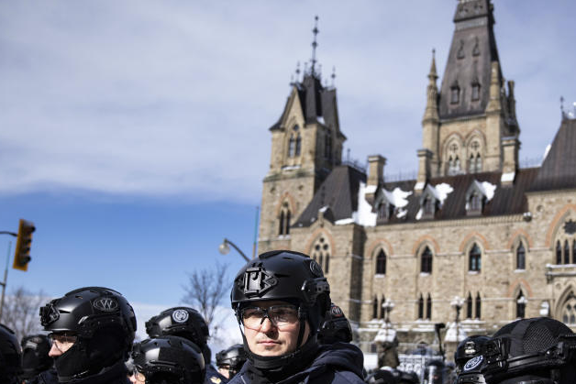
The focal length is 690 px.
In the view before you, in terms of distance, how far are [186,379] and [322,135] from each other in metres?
55.4

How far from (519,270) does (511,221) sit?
350 cm

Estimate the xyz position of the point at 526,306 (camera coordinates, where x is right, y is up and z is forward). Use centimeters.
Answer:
(1533, -736, 4269)

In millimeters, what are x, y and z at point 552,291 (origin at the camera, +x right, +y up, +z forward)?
(16574, -6234, 41411)

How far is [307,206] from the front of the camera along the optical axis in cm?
5585

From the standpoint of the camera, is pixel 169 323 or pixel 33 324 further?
pixel 33 324

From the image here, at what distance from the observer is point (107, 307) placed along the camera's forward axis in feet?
13.6

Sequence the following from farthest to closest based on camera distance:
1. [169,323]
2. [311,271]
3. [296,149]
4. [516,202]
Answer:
[296,149]
[516,202]
[169,323]
[311,271]

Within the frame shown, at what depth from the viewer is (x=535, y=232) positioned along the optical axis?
142ft

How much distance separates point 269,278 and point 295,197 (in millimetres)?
53940

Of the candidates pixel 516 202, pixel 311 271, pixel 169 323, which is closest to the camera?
pixel 311 271

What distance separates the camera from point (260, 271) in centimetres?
330

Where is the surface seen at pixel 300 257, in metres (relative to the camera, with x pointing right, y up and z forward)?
(0.07, -0.33, 3.45)

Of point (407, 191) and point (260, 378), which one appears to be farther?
point (407, 191)

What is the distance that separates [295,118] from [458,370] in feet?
181

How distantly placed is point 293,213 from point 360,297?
10.2 m

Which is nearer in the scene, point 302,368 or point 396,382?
point 302,368

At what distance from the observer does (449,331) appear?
1639 inches

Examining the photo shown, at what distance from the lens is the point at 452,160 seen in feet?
208

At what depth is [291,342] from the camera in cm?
314

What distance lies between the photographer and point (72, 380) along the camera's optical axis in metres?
3.81

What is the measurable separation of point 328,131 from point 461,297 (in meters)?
21.7

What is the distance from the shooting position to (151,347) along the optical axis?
551cm
